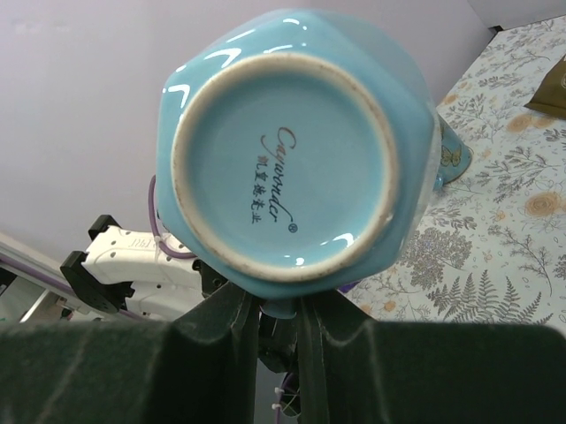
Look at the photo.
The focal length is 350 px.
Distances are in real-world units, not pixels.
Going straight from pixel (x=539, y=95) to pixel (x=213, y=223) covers 0.63 m.
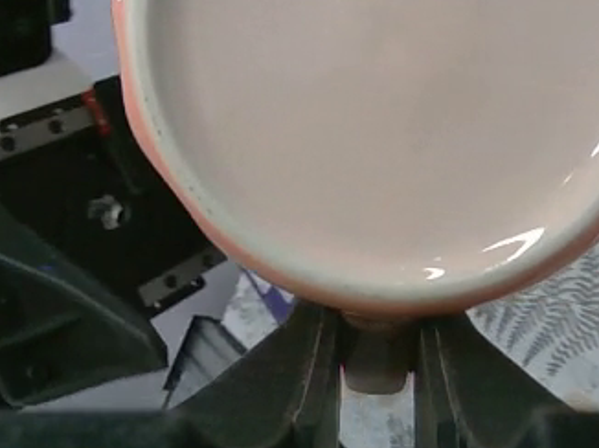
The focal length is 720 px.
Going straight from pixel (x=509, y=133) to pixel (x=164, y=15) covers 0.05 m.
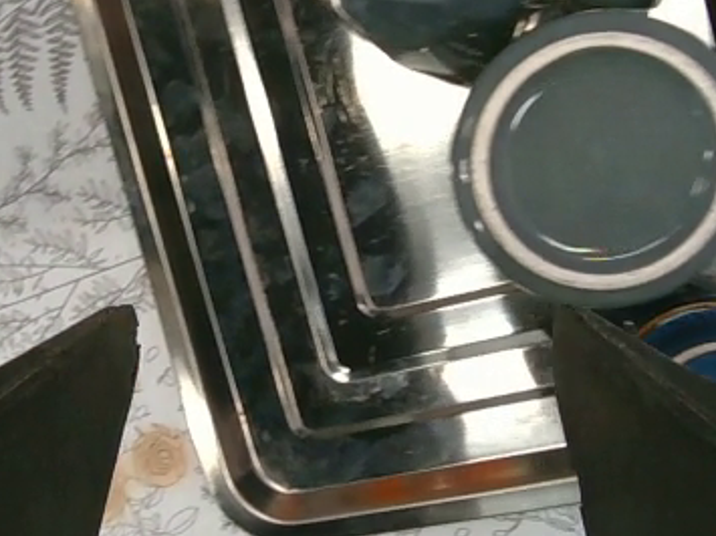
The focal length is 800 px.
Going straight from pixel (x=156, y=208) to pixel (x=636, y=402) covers 0.27 m.
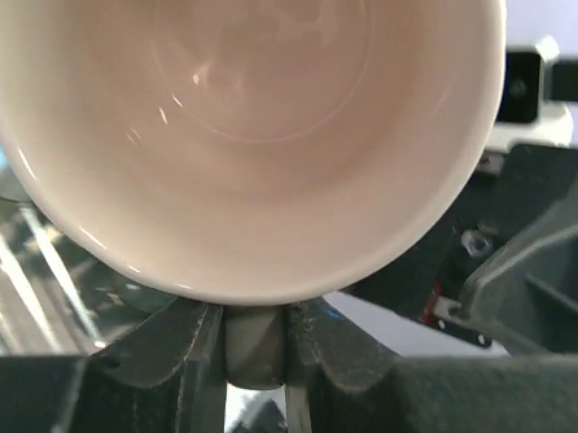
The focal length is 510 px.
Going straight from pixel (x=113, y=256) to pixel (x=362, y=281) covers 0.19 m.
